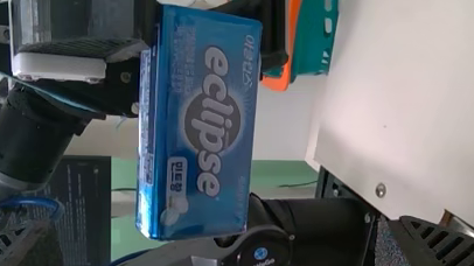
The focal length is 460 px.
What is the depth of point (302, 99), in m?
0.811
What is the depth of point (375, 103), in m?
0.451
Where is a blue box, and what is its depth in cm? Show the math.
Pixel: (202, 68)
Edge pixels: (193, 237), (203, 11)
Size in pixels = √((203 − 193)² + (237 − 11)²) = 226 px
True size ≈ 7.4 cm
Distance from the camera = focal length × true size ÷ size in pixels = 460 × 7.4 ÷ 226 = 15.1 cm
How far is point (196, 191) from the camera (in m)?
0.156
